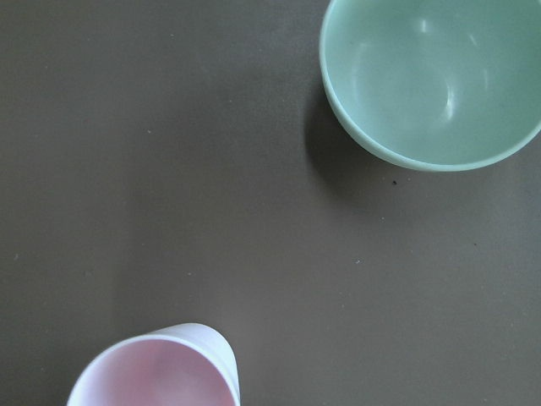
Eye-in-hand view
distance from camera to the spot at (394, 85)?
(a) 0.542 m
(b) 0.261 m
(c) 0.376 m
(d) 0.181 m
b
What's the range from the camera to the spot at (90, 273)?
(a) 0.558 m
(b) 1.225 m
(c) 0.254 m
c
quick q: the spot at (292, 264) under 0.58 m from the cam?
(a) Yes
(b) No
a
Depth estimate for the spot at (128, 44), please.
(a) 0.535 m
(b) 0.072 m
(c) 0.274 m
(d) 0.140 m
c
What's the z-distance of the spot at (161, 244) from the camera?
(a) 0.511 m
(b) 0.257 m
b
